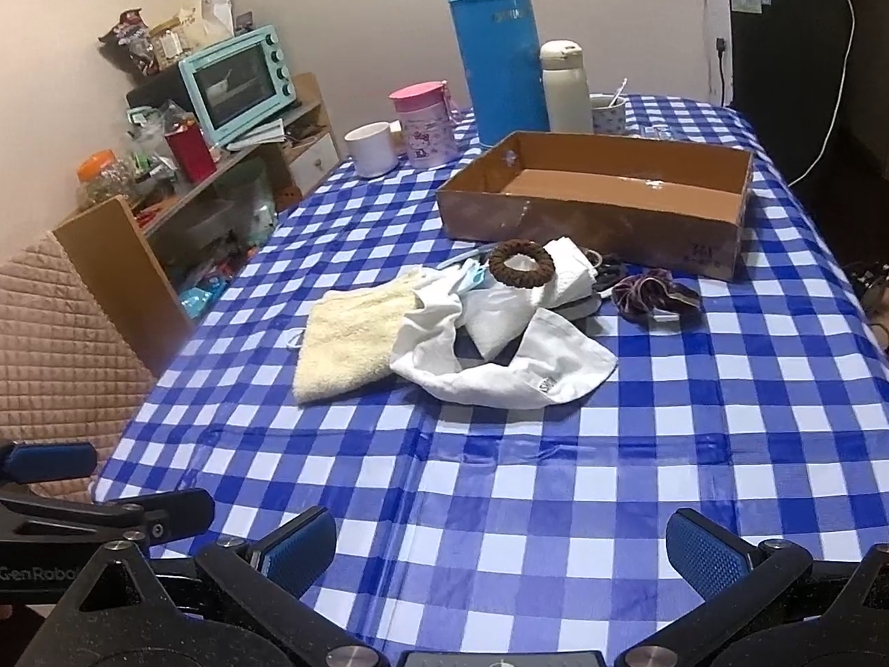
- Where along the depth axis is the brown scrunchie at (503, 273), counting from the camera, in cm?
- It's roughly 38.8 cm from the lens.
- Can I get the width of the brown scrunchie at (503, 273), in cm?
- Somewhere near 5.2 cm.
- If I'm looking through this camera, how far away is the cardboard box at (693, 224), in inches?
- It's roughly 17.0 in from the lens.
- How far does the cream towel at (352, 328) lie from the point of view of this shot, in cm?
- Roughly 44.8 cm from the viewpoint.
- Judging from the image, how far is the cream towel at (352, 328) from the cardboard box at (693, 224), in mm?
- About 329 mm apart.
